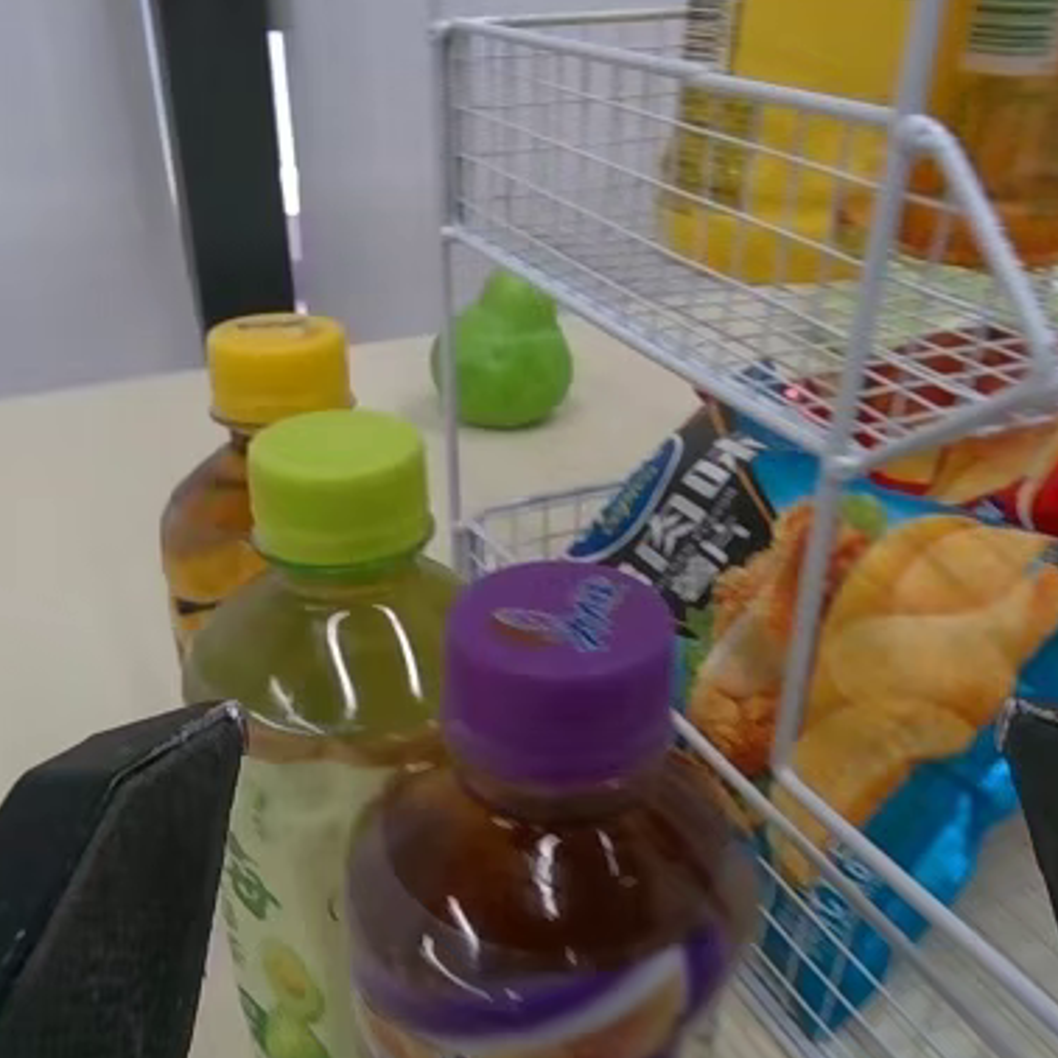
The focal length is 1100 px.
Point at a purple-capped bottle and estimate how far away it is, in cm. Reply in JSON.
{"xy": [544, 939], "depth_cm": 14.0}
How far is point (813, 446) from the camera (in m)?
0.20
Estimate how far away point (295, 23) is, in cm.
74.1
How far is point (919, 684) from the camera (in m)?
0.25
